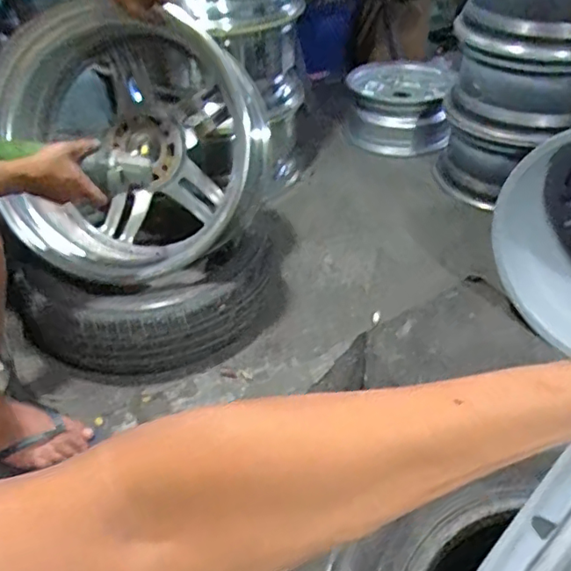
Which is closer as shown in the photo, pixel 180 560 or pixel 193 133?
pixel 180 560

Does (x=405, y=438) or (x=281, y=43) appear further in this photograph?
(x=281, y=43)

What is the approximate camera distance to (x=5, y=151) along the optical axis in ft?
3.131

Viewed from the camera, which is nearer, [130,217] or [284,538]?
[284,538]

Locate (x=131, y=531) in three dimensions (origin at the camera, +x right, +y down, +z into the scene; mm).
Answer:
(-61, 97, 226)

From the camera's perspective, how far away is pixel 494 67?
1455 mm

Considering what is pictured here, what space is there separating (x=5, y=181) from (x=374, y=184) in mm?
1016

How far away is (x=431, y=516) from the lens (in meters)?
0.684

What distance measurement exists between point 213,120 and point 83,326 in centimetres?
51.4

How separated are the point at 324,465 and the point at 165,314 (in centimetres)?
80.4

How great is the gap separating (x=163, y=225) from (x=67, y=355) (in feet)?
1.236

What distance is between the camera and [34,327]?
1.159 metres

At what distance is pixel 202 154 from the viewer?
1.360 m

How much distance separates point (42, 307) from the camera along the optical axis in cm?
110.7

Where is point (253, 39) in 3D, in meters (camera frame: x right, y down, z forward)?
(-0.075, -0.578, 1.341)

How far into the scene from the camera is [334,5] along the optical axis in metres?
1.840

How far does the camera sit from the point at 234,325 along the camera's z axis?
1091 mm

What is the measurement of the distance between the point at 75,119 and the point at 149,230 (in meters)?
0.500

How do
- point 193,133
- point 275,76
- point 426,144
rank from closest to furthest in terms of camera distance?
point 193,133 → point 275,76 → point 426,144

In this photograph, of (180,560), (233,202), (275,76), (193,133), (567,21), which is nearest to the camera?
(180,560)

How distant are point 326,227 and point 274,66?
43.8 centimetres

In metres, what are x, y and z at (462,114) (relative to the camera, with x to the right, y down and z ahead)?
(0.481, -0.465, 1.556)

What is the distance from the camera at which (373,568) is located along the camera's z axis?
2.035 feet
